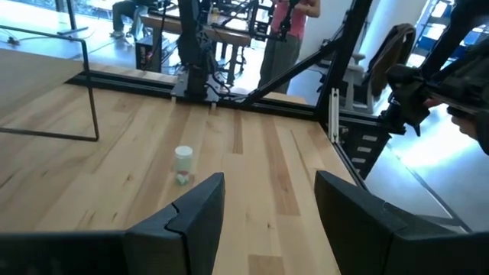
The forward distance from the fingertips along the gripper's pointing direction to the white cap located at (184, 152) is 25.4 cm.
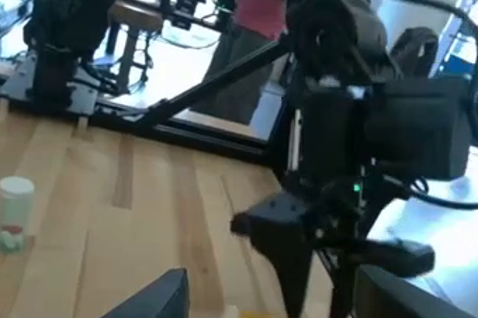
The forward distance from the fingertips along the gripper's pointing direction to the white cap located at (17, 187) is 25.8 cm.
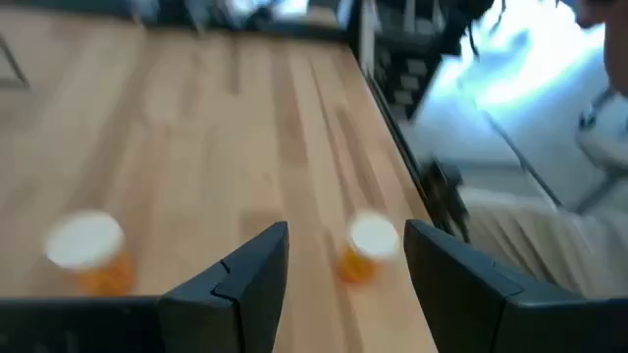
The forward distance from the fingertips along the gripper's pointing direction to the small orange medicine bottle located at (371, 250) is 13.5 cm.
